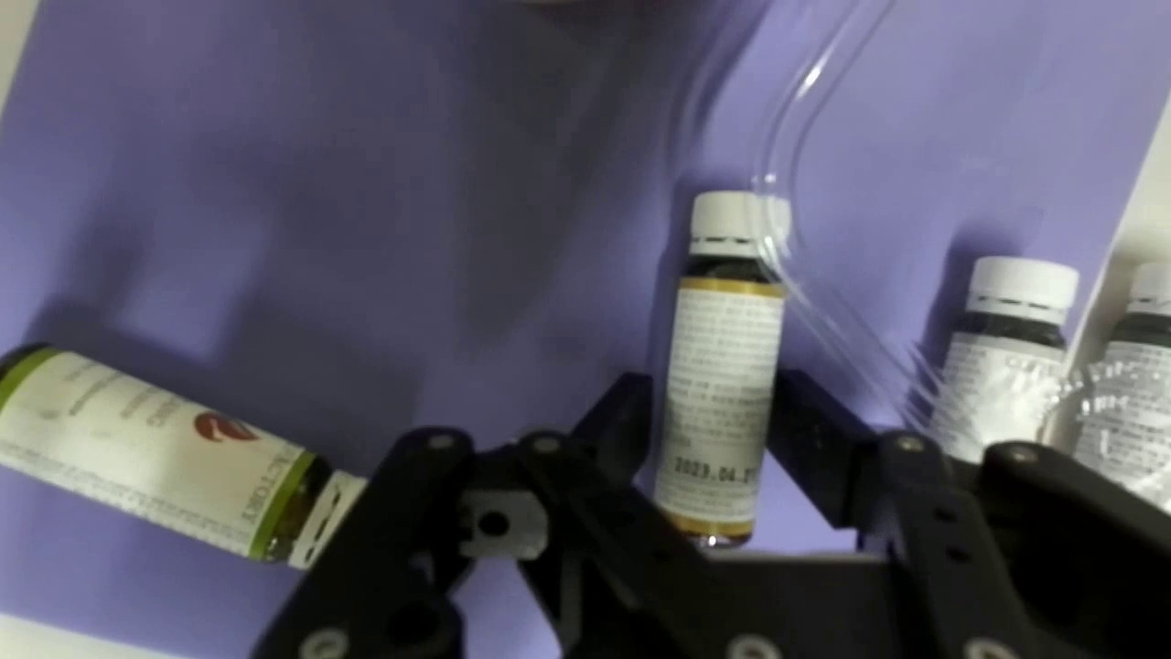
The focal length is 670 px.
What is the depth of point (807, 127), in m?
0.17
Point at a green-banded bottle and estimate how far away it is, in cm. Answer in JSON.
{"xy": [165, 448], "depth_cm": 13.1}
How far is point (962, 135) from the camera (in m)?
0.18
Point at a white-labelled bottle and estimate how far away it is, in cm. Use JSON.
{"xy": [718, 402], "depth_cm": 14.7}
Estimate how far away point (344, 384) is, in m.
0.16
